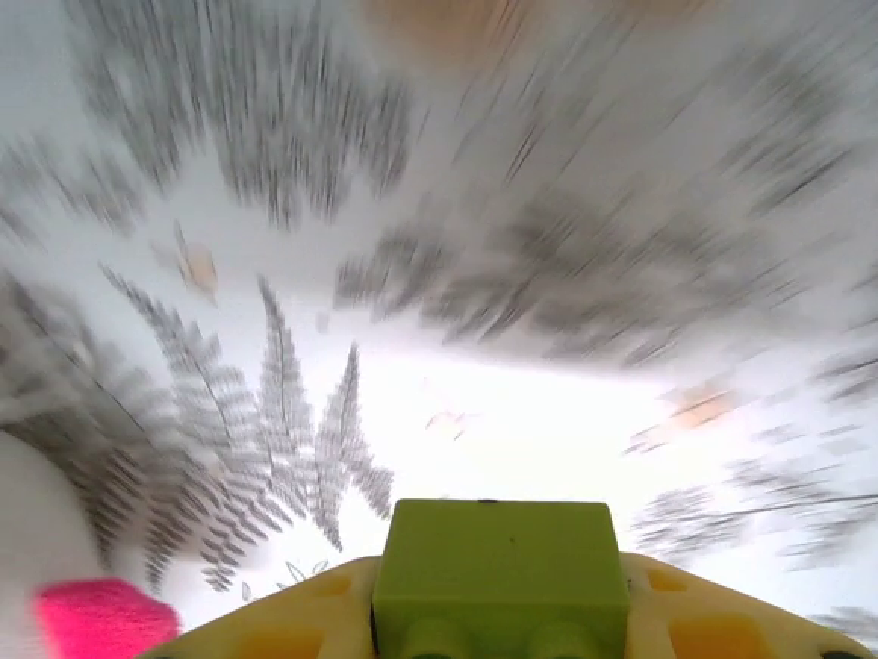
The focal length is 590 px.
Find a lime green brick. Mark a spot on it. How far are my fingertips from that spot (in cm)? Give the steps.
Where the fingertips would meet: pixel (496, 588), depth ≈ 9.3 cm
Lime green brick: pixel (503, 597), depth ≈ 6.9 cm
Forward = object depth − fingertip depth = 6.9 − 9.3 = -2.4 cm
Right of the fingertips ≈ 0.1 cm
Down from the fingertips ≈ -0.8 cm
Distance = √(forward² + right² + down²) = √((-2.4)² + 0.1² + (-0.8)²) = 2.5 cm
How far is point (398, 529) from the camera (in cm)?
7.9
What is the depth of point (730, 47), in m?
0.12
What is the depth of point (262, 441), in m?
0.16
